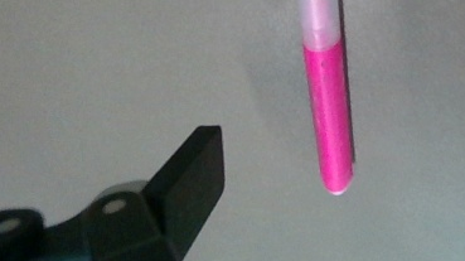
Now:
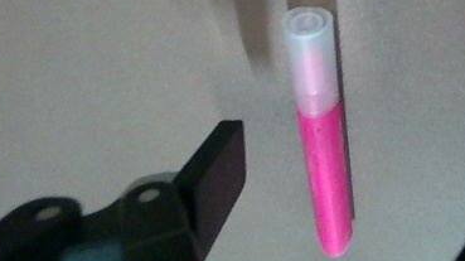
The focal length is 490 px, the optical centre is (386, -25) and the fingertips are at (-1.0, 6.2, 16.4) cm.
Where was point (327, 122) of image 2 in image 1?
[330, 57]
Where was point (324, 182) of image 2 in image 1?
[327, 117]
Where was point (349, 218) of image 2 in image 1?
[350, 157]
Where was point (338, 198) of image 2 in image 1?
[339, 135]
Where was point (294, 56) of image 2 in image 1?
out of view
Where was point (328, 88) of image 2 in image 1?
[331, 24]
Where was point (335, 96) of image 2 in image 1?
[338, 33]
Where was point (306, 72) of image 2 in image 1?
[312, 7]
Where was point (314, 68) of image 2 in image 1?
[319, 4]
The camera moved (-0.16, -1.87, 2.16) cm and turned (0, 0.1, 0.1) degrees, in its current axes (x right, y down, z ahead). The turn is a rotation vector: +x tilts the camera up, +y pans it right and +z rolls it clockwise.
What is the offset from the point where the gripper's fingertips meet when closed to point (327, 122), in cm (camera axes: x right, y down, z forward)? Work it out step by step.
In image 1: (330, 57)
Lens distortion: small
With the camera's turn undone = (330, 57) rotated by (0, -0.1, -0.1) degrees = (329, 57)
Parallax in y = 57 - 122 = -65 px
Pixels from centre = 57 - (-25) = 82 px
Depth = (focal length * move down - pixels from centre * move ahead) / parallax = (490 * (-1.87) - 82 * 2.16) / (-65) = (-916.3 - 177.12) / (-65) = -1093.42 / (-65) = 16.8 cm
Right of the camera = (x - centre x) * depth / focal length = (327 - 386) * 16.8 / 490 = -2.0 cm
Down from the camera = (y - centre y) * depth / focal length = (122 - (-25)) * 16.8 / 490 = 5.0 cm
Offset = (right, down, depth) - fingertips = (-2.0, 5.0, 16.8) - (-1.0, 6.2, 16.4) = (-1.0, -1.2, 0.4) cm
Between the fingers? maybe
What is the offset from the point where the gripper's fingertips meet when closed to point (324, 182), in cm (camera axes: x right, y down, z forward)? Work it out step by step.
In image 1: (327, 117)
Lens distortion: small
With the camera's turn undone = (327, 117) rotated by (0, -0.1, -0.1) degrees = (326, 117)
Parallax in y = 117 - 182 = -65 px
Pixels from centre = 117 - (-25) = 142 px
Depth = (focal length * move down - pixels from centre * move ahead) / parallax = (490 * (-1.87) - 142 * 2.16) / (-65) = (-916.3 - 306.72) / (-65) = -1223.02 / (-65) = 18.8 cm
Right of the camera = (x - centre x) * depth / focal length = (324 - 386) * 18.8 / 490 = -2.4 cm
Down from the camera = (y - centre y) * depth / focal length = (182 - (-25)) * 18.8 / 490 = 7.9 cm
Offset = (right, down, depth) - fingertips = (-2.4, 7.9, 18.8) - (-1.0, 6.2, 16.4) = (-1.4, 1.7, 2.4) cm
Between the fingers? no
